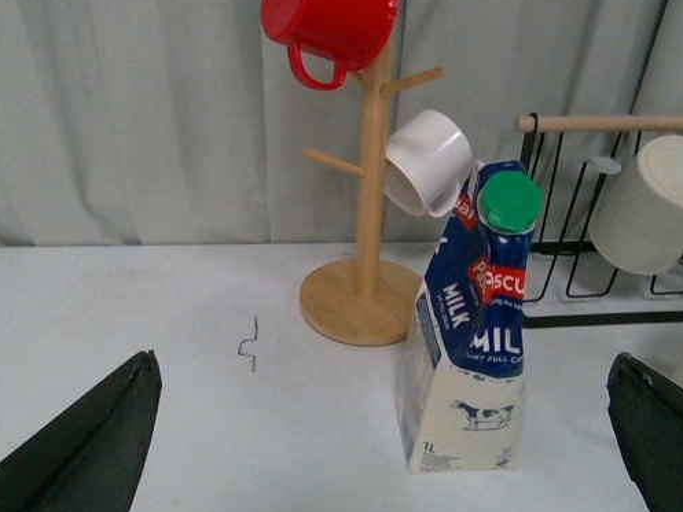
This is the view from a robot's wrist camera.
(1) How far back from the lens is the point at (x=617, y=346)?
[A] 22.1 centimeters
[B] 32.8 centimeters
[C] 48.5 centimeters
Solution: [C]
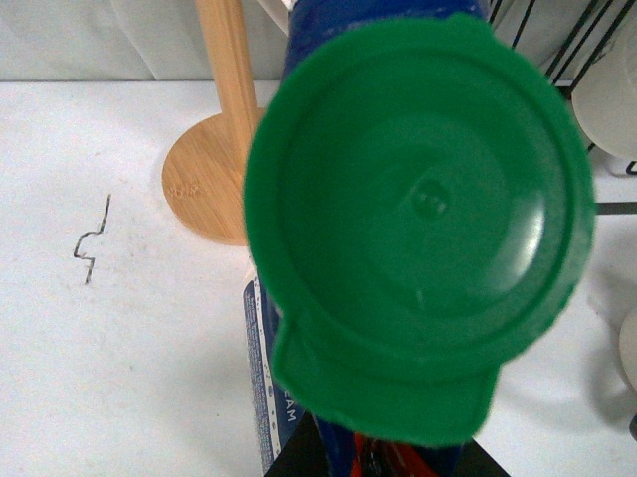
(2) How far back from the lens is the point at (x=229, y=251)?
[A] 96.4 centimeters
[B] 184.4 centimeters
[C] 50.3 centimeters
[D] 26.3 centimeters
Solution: [D]
